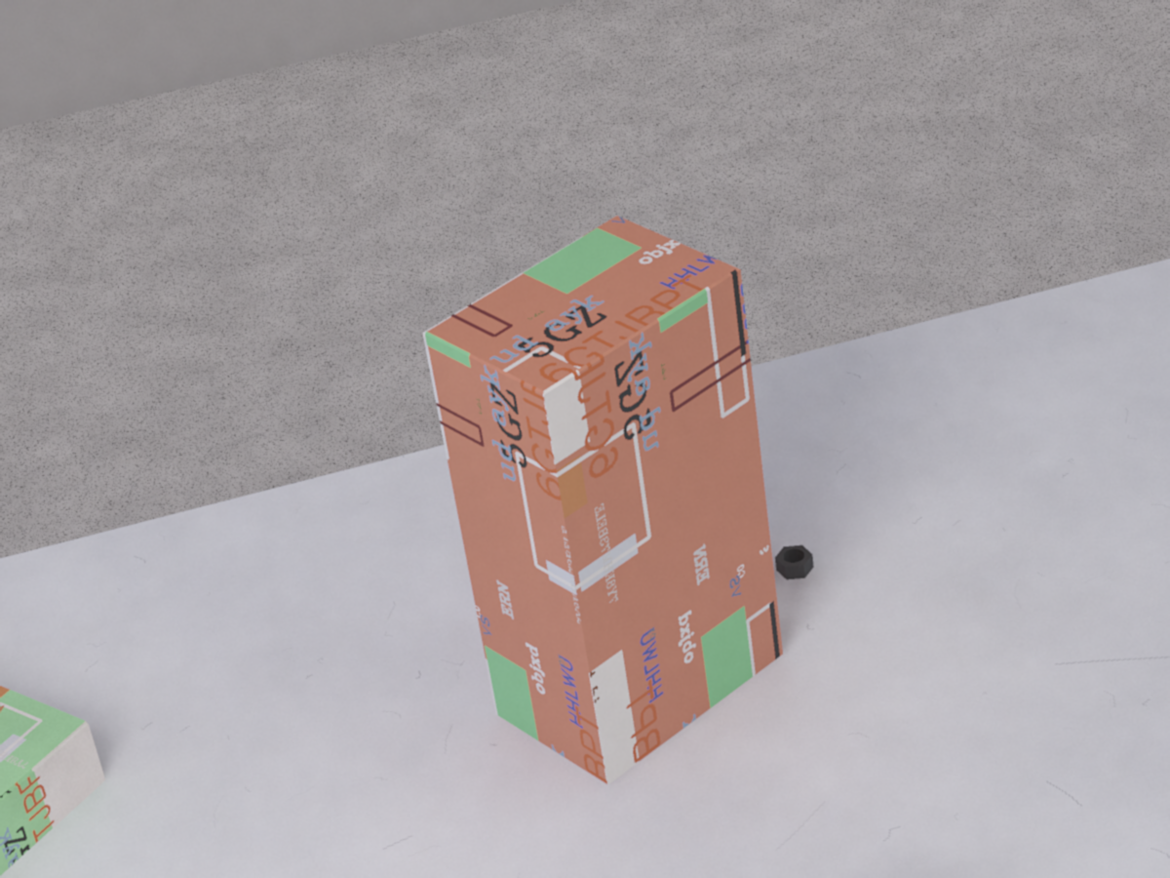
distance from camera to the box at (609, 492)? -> ~936 mm
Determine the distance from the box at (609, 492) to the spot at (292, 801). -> ~178 mm
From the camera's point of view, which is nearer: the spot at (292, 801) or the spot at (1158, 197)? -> The spot at (292, 801)
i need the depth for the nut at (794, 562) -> ~1086 mm
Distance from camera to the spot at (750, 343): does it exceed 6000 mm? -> No
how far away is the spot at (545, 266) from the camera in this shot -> ~957 mm
